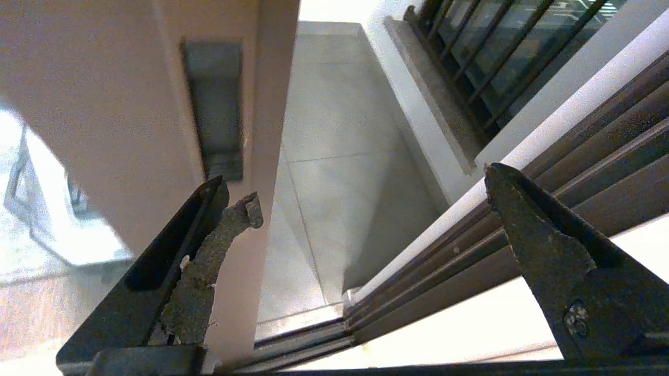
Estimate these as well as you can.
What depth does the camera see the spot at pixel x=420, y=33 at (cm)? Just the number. 158.5
